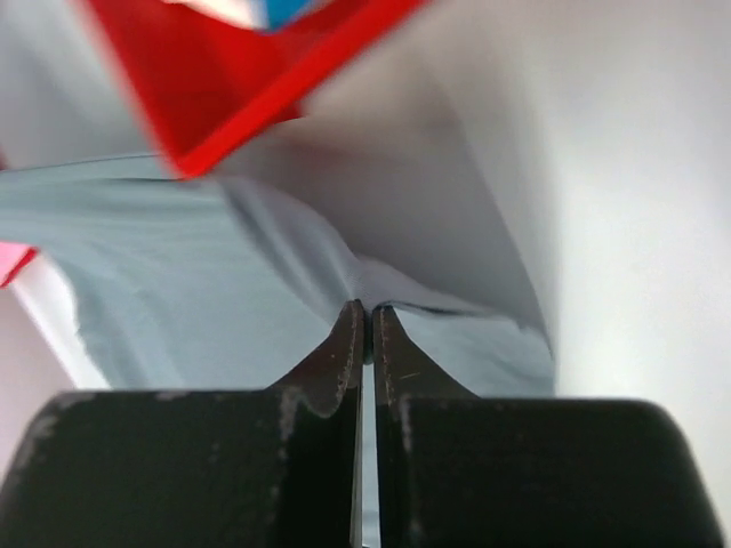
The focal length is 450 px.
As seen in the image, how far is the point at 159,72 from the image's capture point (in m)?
0.31

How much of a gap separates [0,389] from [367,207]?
32.94 inches

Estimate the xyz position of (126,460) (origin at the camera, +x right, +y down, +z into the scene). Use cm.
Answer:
(-2.0, 1.5, 3.6)

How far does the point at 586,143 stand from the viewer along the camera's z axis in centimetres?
24.2

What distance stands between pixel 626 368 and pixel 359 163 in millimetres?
219

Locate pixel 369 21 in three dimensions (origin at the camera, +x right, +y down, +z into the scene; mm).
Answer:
(-1, -114, 197)

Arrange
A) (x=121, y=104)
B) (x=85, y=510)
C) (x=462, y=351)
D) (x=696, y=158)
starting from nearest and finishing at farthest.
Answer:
(x=85, y=510) < (x=696, y=158) < (x=462, y=351) < (x=121, y=104)

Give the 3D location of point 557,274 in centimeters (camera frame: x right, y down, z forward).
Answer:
(11.4, -0.2, 27.2)

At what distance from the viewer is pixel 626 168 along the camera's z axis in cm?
23.6

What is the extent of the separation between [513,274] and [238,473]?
0.888 ft

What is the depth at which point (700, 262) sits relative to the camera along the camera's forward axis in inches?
9.24

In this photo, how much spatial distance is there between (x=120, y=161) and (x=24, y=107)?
0.886 feet

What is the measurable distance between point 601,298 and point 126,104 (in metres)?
0.45

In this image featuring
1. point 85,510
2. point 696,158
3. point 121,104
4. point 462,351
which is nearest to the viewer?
point 85,510

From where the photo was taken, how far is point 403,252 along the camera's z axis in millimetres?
321

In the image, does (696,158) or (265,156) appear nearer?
(696,158)

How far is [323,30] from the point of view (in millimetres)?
281

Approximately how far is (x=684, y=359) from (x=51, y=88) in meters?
0.63

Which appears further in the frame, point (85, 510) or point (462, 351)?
point (462, 351)

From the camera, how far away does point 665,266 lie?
0.24 metres

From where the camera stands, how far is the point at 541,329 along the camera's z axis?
0.29 m

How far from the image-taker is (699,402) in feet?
0.85
